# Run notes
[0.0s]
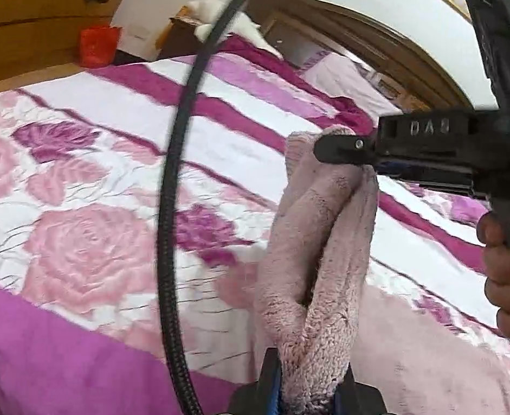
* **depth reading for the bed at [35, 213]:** 24 cm
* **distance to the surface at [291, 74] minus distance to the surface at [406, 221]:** 99 cm
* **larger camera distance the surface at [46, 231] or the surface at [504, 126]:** The surface at [46, 231]
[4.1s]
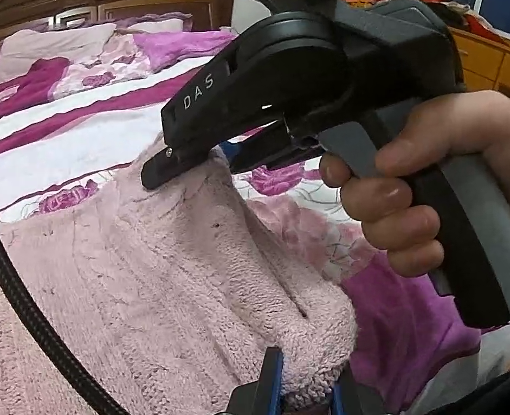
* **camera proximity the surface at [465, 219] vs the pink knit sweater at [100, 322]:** The surface at [465, 219]
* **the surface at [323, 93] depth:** 12 cm
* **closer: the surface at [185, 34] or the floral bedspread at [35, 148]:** The floral bedspread at [35, 148]
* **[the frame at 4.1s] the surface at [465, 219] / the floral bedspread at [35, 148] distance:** 54 cm
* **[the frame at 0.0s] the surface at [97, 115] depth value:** 44 cm
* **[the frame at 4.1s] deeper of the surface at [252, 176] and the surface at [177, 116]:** The surface at [252, 176]
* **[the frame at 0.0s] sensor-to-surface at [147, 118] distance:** 49 cm
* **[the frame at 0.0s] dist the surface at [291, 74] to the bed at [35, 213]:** 162 cm
